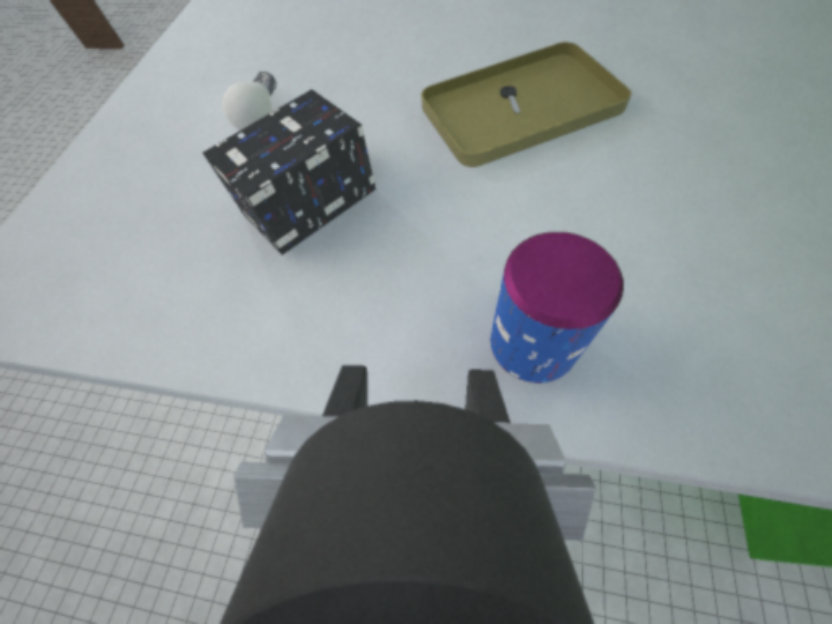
In image terms, is the box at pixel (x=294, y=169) left of the end effector? Yes.
In image terms, is the can left of the end effector? No.
In image terms, is the spot at pixel (x=491, y=111) left of the end effector? No.
